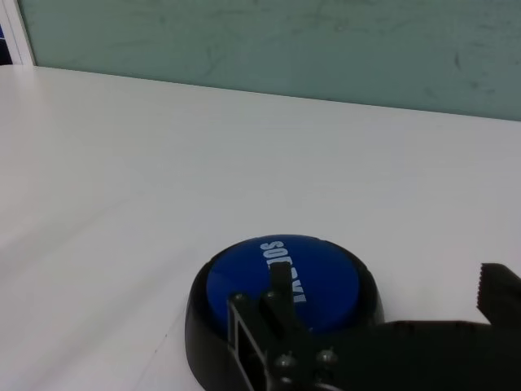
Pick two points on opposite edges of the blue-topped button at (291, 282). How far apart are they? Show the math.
Physical size ~ 6.2 cm
Endpoints: (208, 280), (359, 285)
Size in pixels = sqrt((359 - 208)**2 + (285 - 280)**2) = 151 px
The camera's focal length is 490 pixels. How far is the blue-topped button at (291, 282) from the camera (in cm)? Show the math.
Depth = focal length * physical size / size in pixels = 490 * 6.2 / 151 = 20.1 cm
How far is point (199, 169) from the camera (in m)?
0.388
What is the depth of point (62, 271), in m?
0.283
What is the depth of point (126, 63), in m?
0.621
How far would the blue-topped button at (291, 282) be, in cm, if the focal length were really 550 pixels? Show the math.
Depth = focal length * physical size / size in pixels = 550 * 6.2 / 151 = 22.6 cm
